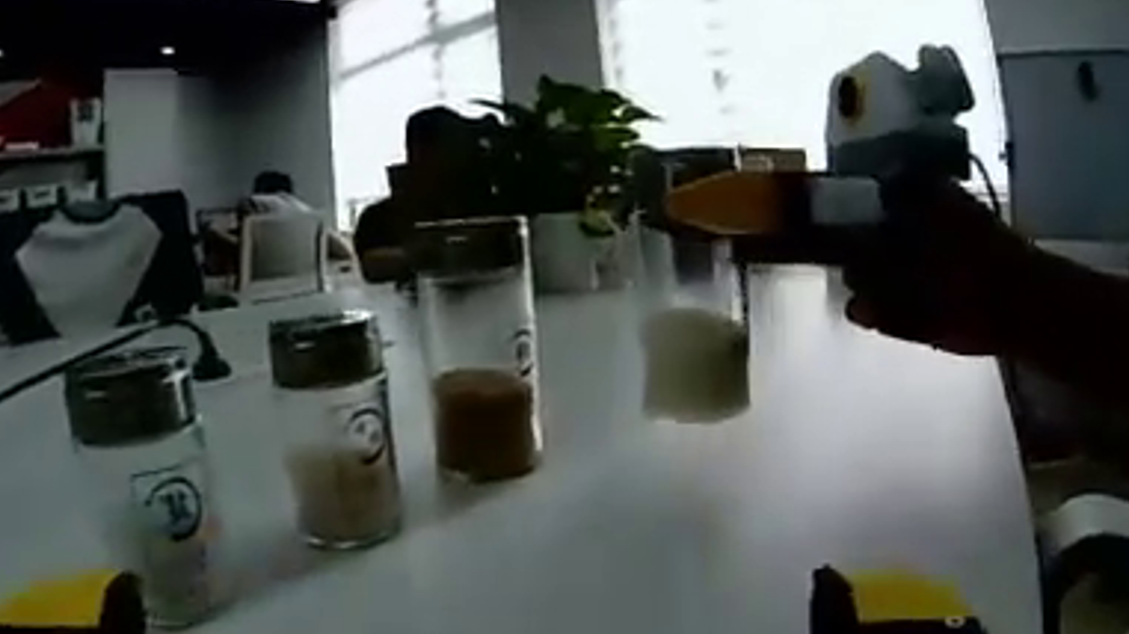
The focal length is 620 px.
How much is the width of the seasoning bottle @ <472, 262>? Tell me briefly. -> roughly 5.1 cm
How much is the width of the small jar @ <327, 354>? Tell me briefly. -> roughly 4.1 cm
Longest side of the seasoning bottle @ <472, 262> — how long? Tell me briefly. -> My estimate is 12.0 cm.
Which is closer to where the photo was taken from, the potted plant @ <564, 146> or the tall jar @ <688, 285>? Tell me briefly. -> The nearer one is the tall jar.
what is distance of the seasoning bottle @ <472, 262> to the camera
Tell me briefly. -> 27.4 cm, roughly.
